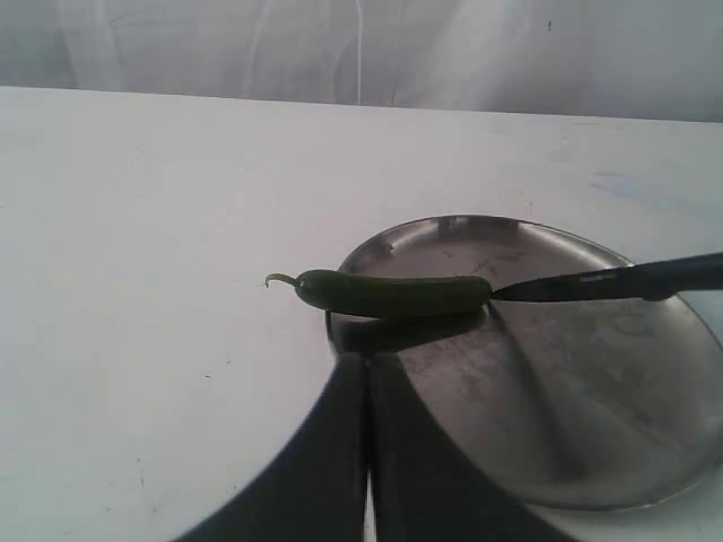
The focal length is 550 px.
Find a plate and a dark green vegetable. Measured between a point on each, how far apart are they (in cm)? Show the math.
Plate: pixel (583, 403), depth ≈ 32.9 cm
Dark green vegetable: pixel (328, 290), depth ≈ 34.7 cm
Difference in the image plane ≈ 16.4 cm
Depth difference = 34.7 - 32.9 = 1.8 cm
Distance = √(difference in the image plane² + depth difference²) = √(16.4² + 1.8²) = 16.5 cm
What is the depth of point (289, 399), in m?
0.316
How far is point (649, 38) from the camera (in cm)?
73.0
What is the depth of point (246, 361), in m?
0.338
